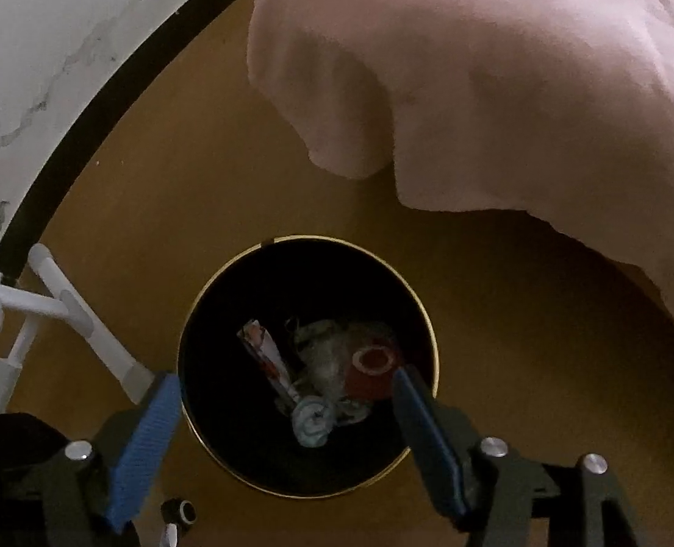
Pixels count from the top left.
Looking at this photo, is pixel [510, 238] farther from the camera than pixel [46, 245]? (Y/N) N
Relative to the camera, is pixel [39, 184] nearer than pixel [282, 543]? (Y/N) N
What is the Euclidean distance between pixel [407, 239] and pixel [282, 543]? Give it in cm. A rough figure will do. 52 cm
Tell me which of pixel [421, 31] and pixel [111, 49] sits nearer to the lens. pixel [421, 31]
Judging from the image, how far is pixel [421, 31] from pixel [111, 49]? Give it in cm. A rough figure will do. 80 cm
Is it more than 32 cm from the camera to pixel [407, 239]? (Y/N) Y
